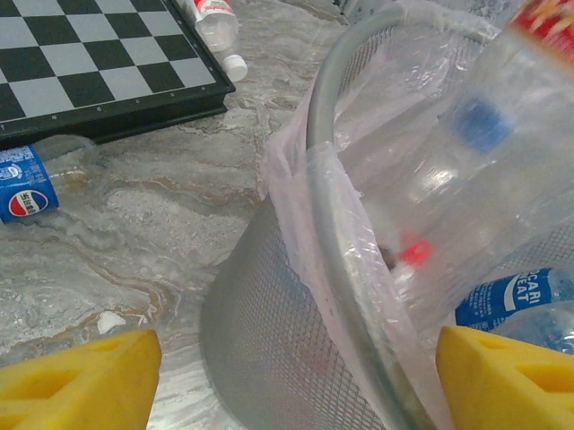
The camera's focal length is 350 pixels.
Q: Scanning the image from right to left, is the bottle located at x=50, y=166 passed before the white cap located at x=234, y=64?
(A) no
(B) yes
A: A
Q: Advising a photographer using on-camera flash on two matching objects: which risks being overexposed, the white cap located at x=234, y=64 or the bottle located at x=50, y=166?
(A) the white cap
(B) the bottle
A: B
Q: If motion from the bottle located at x=50, y=166's position to the white cap located at x=234, y=64's position continued one more equal step, would it end up to the left or right of the white cap located at x=234, y=64?
(A) left
(B) right
A: B
Q: If the rule is 'grab the bottle located at x=50, y=166 unless it is farther from the camera than the white cap located at x=234, y=64', should the bottle located at x=50, y=166 be grabbed?
(A) yes
(B) no
A: A
Q: To get the checkerboard located at x=96, y=69 out of the picture by the shortest sideways route, do I slide it left or right?
(A) right
(B) left
A: B
